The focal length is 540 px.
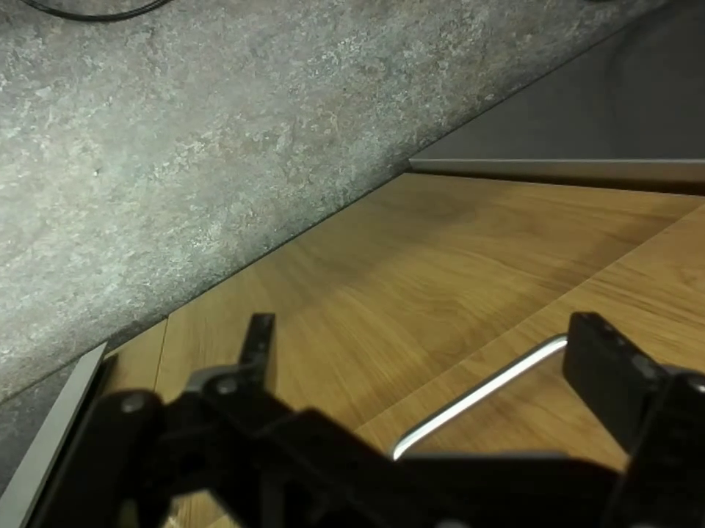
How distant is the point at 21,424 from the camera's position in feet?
2.074

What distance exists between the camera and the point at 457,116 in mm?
1046

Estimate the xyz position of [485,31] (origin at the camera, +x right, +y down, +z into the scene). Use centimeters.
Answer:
(24.8, -43.7, 103.0)

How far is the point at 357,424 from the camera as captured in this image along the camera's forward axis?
339mm

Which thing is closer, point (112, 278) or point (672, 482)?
point (672, 482)

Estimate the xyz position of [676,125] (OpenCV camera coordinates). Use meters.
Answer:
(0.272, -0.117, 0.477)

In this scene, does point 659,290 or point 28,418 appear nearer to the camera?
point 659,290

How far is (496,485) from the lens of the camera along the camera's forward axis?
91 mm

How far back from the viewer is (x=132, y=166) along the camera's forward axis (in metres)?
0.905

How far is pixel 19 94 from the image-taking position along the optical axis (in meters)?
0.840

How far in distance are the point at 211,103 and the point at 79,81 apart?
0.709ft

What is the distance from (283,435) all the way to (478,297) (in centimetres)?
33.6

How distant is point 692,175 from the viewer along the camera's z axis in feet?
1.336

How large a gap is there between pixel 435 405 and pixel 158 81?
2.625 ft

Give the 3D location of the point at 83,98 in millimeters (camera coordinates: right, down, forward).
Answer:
(-448, -276, 866)

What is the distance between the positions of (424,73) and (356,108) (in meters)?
0.145

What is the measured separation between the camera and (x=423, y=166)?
84.0cm

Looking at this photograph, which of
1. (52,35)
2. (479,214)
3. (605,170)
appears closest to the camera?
(605,170)

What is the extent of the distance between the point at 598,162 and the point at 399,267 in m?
0.200

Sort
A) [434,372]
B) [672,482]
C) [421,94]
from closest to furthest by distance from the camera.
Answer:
[672,482], [434,372], [421,94]

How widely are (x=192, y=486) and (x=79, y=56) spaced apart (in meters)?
0.933

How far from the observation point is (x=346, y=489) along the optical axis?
8.1cm

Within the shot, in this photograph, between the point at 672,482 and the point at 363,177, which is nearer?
the point at 672,482
